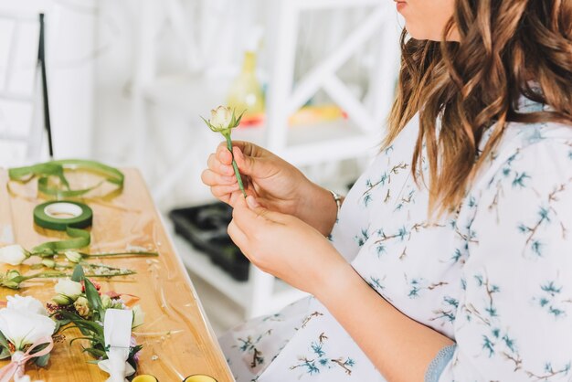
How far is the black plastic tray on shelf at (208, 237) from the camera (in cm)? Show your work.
Opposite edges: (168, 212), (249, 276)
Real size ≈ 33.9 cm
Apparent size = √((249 - 168)² + (276 - 212)²) = 103 px
Focal length ≈ 740 px
Distance = focal length · real size / apparent size = 740 · 33.9 / 103 = 243.6 cm
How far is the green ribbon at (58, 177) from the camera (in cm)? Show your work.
Opposite edges: (9, 179), (124, 179)
Real size ≈ 20.0 cm
Apparent size = 124 - 9 = 115 px
Distance = focal length · real size / apparent size = 740 · 20.0 / 115 = 128.7 cm
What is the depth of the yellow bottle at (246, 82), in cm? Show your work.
Opposite edges: (247, 51), (246, 124)
Real size ≈ 22.6 cm
Apparent size = √((247 - 246)² + (124 - 51)²) = 73 px
Distance = focal length · real size / apparent size = 740 · 22.6 / 73 = 229.1 cm
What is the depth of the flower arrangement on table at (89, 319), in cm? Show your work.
Opposite edges: (54, 286), (137, 360)
Real size ≈ 13.4 cm
Apparent size = √((137 - 54)² + (360 - 286)²) = 111 px
Distance = focal length · real size / apparent size = 740 · 13.4 / 111 = 89.3 cm
